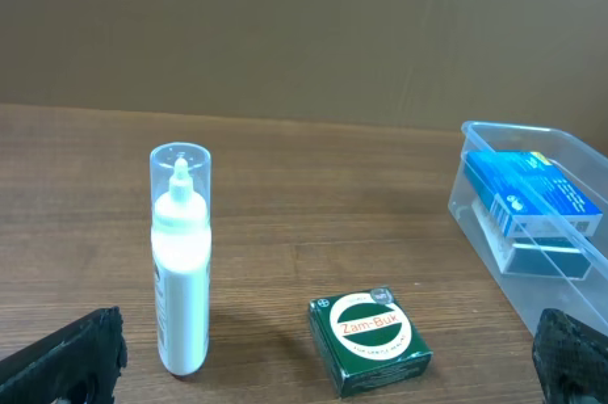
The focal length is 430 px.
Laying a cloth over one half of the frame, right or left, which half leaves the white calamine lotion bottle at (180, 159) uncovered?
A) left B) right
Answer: B
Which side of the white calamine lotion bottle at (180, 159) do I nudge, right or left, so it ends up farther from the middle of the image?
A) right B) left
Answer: A
